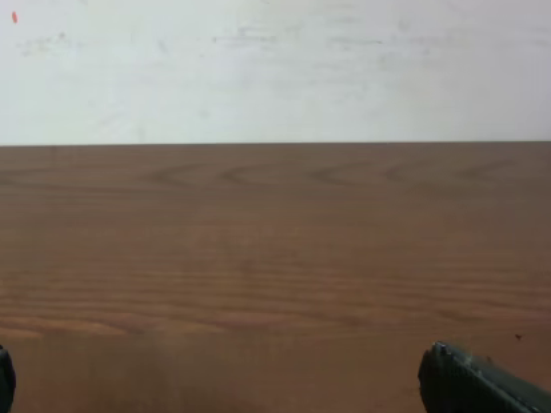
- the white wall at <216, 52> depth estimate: 535 mm.
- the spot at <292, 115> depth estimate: 596 mm.
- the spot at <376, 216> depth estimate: 473 mm.
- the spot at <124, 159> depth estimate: 541 mm.
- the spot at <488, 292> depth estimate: 384 mm.
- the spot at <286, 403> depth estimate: 271 mm.
